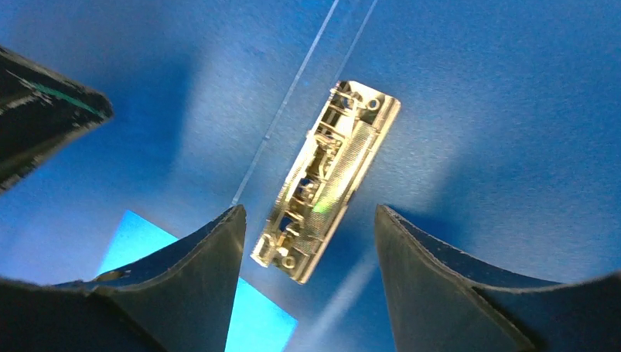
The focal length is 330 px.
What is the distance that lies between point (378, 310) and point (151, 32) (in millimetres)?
194

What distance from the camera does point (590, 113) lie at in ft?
0.498

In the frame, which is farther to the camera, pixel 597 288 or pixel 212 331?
pixel 212 331

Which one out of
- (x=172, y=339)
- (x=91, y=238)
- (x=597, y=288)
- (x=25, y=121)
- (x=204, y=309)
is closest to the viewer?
(x=597, y=288)

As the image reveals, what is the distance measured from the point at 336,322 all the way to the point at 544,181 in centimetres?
12.4

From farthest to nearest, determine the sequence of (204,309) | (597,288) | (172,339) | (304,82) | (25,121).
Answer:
(304,82) → (25,121) → (204,309) → (172,339) → (597,288)

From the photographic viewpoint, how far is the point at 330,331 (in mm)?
175

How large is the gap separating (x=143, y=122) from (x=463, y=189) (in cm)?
17.4

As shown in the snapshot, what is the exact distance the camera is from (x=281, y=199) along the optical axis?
0.174 m

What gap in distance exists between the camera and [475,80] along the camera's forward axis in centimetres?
15.9

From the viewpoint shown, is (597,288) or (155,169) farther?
(155,169)

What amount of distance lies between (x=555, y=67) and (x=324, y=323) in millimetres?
168

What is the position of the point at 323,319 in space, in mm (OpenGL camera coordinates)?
(7, -75, -176)

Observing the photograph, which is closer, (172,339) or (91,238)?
(172,339)

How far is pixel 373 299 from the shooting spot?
0.561 feet

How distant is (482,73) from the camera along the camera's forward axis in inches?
6.24

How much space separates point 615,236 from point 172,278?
0.619ft

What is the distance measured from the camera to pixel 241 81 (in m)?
0.177

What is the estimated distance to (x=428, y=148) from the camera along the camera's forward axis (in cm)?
16.4

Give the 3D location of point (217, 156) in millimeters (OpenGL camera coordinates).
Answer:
(-50, 11, -181)

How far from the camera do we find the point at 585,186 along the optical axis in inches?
6.04

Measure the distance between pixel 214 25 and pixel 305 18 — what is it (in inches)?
1.95

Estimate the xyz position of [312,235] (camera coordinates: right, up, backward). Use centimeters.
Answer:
(0.1, -3.0, -17.0)
